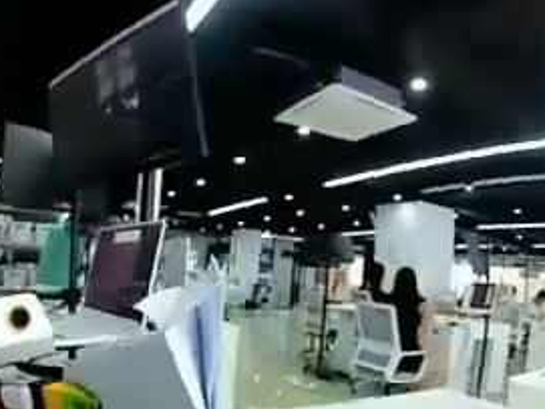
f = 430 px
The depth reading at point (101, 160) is 100 centimeters.
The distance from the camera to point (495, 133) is 413 centimeters.
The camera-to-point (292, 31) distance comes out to 307 centimeters.
